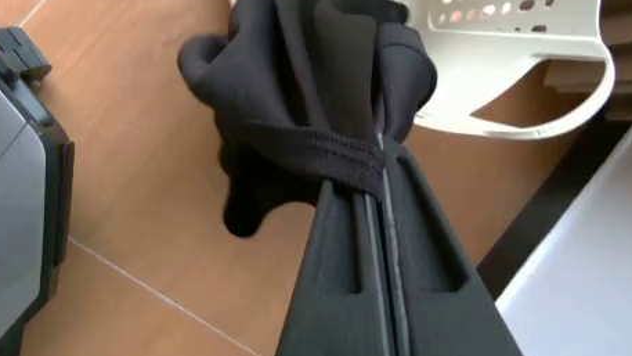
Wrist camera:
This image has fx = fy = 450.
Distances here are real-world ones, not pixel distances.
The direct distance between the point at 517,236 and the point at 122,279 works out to 28.3 inches.
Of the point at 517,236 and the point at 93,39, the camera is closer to the point at 93,39.
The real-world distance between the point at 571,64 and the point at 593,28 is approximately 13.5 inches.
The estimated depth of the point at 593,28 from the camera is 17.7 inches.
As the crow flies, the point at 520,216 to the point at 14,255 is 33.0 inches.
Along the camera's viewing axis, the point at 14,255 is 16.4 inches out.
